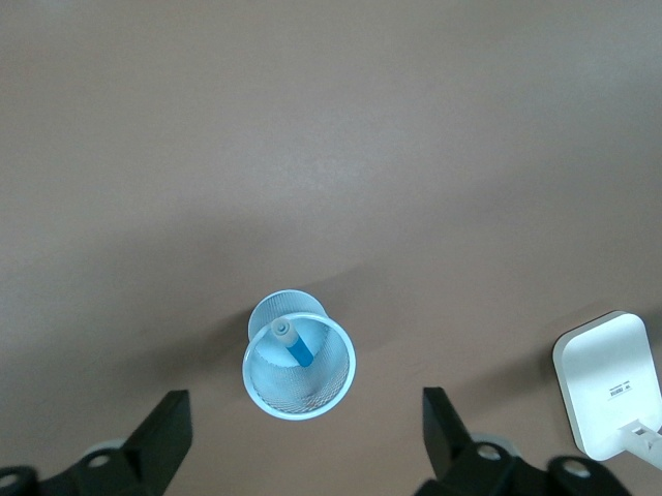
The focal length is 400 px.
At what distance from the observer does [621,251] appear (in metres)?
0.478

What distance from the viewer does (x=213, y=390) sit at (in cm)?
40.4

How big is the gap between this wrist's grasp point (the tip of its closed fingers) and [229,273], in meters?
0.252

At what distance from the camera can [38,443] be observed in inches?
14.89

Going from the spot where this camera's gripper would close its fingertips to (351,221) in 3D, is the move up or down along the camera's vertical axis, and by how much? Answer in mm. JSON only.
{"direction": "up", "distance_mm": 89}

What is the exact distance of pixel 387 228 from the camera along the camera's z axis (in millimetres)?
421

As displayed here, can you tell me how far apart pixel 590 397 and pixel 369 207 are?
34.9 cm

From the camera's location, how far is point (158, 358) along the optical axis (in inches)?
15.39

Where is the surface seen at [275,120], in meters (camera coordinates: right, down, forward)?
(-0.056, -0.126, 0.388)

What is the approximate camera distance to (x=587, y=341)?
0.465 m

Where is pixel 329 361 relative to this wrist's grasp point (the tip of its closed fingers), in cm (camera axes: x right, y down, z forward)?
(0.7, 4.6, 21.7)

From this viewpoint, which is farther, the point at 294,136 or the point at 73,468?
the point at 294,136

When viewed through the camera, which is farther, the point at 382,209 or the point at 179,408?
the point at 382,209

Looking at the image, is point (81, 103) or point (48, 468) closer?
point (81, 103)

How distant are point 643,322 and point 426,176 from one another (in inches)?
13.49

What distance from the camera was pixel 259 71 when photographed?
38.1 cm

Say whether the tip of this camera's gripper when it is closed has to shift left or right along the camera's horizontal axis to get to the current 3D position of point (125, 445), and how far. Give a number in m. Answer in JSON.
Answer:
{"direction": "left", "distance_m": 0.049}

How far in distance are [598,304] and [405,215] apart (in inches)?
10.65

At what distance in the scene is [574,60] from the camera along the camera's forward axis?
0.441 metres

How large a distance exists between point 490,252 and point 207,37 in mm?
363

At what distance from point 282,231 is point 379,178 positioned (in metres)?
0.113

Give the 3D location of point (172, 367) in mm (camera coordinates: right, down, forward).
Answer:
(-160, 117, 394)

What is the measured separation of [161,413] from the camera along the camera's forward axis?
12.8 cm

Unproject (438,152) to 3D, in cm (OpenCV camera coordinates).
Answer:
(11.1, -10.3, 42.3)

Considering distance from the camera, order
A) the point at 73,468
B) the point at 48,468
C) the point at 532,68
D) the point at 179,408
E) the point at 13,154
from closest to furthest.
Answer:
the point at 73,468
the point at 179,408
the point at 13,154
the point at 48,468
the point at 532,68

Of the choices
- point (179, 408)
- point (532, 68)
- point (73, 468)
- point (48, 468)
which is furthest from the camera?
point (532, 68)

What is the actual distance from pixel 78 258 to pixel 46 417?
15.6 cm
